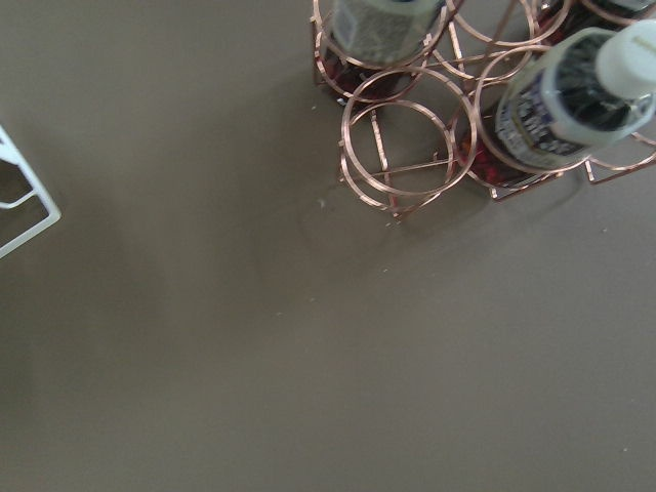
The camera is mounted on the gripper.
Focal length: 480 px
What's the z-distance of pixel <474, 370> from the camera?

408mm or so.

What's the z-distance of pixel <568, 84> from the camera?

239mm or so.

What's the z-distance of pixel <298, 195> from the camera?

416mm or so.

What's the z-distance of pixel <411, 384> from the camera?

406mm or so.

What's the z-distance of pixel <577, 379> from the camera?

409mm or so.

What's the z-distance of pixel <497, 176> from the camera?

362mm or so.

